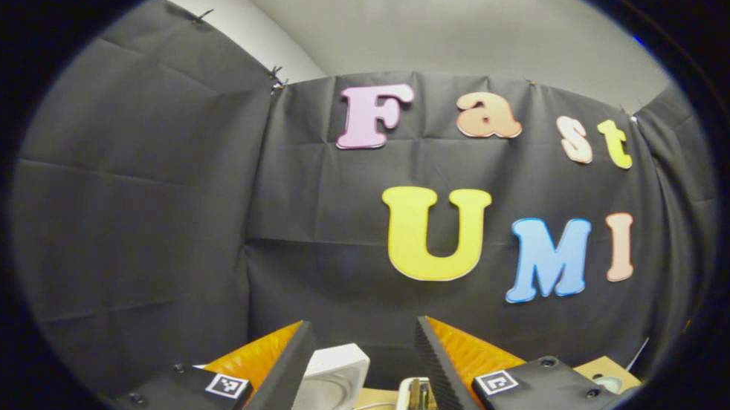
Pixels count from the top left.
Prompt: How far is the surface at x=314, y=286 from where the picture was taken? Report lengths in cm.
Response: Depth: 74.0 centimetres.

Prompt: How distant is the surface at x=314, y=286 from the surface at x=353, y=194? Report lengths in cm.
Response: The distance is about 37.6 centimetres.

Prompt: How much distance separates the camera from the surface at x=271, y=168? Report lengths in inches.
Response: 34.4 inches, roughly.

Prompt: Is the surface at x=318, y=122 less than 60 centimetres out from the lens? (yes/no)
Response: No.

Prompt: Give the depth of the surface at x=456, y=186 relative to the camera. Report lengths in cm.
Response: Its depth is about 74.5 centimetres.

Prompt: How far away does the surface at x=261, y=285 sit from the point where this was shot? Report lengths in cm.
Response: I'd estimate 76.1 centimetres.

